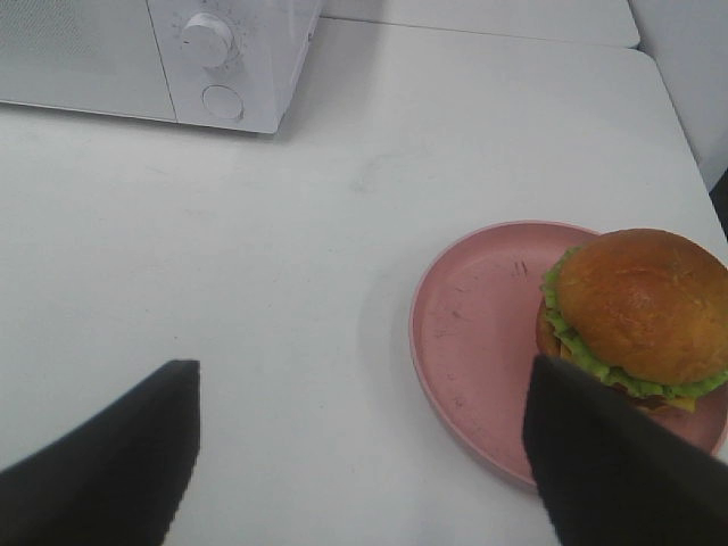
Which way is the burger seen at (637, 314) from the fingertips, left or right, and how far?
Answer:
It comes to 15.6 centimeters to the right.
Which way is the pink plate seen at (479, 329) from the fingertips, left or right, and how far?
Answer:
It comes to 8.8 centimeters to the right.
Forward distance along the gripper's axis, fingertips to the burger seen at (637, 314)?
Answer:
18.0 centimeters.
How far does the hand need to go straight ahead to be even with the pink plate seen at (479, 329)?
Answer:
Roughly 25.9 centimeters.
